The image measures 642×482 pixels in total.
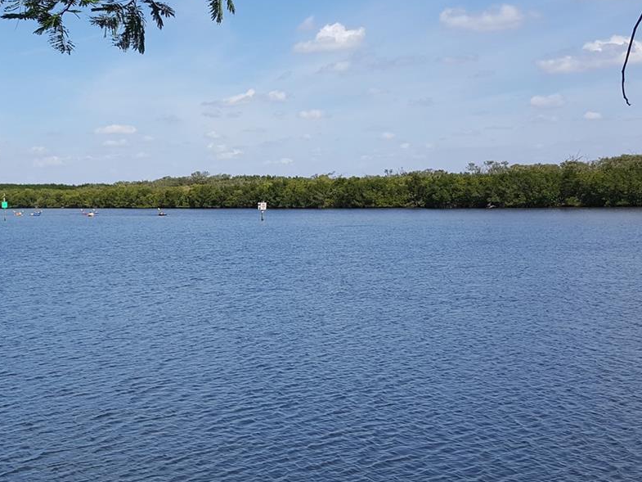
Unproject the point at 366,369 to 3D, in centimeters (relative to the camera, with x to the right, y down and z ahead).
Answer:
(96, 281, 1821)

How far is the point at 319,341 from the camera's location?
21.6m

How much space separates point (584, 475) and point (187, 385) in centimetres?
785

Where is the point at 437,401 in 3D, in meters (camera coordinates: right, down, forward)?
(2.13, 2.97, 15.58)

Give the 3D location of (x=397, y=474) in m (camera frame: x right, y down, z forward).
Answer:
(1.05, 3.25, 11.70)

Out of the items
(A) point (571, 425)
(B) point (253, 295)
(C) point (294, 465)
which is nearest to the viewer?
(C) point (294, 465)

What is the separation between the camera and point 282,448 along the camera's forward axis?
12.7 metres

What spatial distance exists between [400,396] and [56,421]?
640 centimetres

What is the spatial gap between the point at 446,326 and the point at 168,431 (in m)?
12.2

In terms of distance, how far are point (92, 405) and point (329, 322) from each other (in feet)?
36.1

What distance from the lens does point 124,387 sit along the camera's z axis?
53.2 feet

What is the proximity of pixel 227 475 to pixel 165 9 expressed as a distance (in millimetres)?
8033

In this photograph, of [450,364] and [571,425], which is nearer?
[571,425]

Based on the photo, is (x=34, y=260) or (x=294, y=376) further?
(x=34, y=260)

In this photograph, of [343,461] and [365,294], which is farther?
[365,294]

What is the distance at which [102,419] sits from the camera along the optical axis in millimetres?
13936

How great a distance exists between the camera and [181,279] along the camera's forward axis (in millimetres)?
36925

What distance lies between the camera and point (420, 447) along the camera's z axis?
42.3 ft

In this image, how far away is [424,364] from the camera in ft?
61.7

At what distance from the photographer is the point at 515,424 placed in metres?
14.3

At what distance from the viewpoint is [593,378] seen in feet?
58.0

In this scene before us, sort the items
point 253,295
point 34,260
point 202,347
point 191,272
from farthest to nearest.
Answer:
point 34,260, point 191,272, point 253,295, point 202,347

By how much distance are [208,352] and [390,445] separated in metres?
7.95
